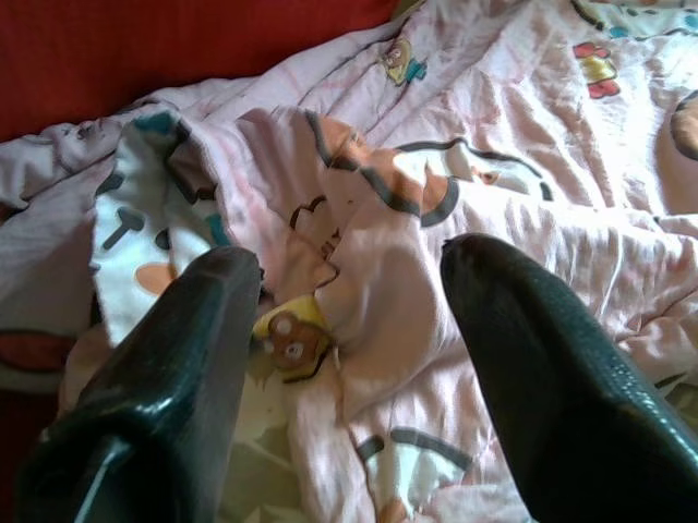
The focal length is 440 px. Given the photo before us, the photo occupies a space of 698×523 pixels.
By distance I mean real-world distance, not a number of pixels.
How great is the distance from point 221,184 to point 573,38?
55.6 cm

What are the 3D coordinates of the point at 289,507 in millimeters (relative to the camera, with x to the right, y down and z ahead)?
(-37, 162, 282)

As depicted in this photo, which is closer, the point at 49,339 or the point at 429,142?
the point at 49,339

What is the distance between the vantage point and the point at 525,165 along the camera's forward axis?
43.4 centimetres

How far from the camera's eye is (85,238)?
0.314 meters

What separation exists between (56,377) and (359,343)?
0.847 feet

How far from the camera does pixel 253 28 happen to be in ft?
1.364

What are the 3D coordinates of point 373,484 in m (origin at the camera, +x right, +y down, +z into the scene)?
(0.017, 0.139, 0.267)

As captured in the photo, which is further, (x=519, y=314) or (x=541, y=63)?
(x=541, y=63)

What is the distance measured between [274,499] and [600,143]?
460 mm

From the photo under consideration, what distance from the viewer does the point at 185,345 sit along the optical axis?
0.060 meters

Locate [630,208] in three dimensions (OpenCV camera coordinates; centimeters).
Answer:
(26.6, -4.8, 40.1)

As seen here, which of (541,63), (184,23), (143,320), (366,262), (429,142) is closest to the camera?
(143,320)

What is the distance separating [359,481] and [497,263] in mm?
232

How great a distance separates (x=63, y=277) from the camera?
31.0cm

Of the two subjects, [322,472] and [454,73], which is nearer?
[322,472]

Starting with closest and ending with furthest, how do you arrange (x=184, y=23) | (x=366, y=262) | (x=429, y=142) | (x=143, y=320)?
1. (x=143, y=320)
2. (x=366, y=262)
3. (x=184, y=23)
4. (x=429, y=142)

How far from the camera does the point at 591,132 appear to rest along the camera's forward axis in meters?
0.467

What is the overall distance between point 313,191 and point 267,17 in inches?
8.20

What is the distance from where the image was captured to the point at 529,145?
45.4 cm

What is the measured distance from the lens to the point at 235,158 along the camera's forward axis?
311mm

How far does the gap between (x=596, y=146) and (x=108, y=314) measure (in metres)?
0.474

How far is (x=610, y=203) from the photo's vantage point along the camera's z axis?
403 mm
